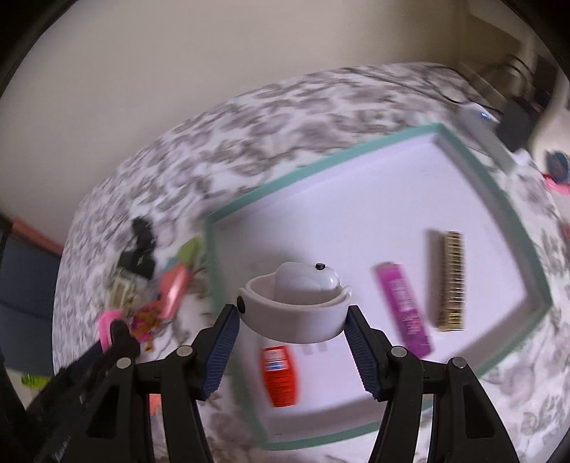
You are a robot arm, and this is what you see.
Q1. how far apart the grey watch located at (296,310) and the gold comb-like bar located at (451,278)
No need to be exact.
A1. About 13 centimetres.

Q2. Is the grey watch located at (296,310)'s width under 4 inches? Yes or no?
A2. yes

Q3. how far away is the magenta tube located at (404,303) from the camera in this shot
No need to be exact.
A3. 15 centimetres, roughly.

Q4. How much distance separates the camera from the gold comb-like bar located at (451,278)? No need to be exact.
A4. The camera is 13 centimetres from the gold comb-like bar located at (451,278).

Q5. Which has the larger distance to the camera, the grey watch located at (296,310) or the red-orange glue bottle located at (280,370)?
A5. Looks like the red-orange glue bottle.

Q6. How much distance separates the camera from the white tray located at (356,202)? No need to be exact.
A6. Its depth is about 20 centimetres.

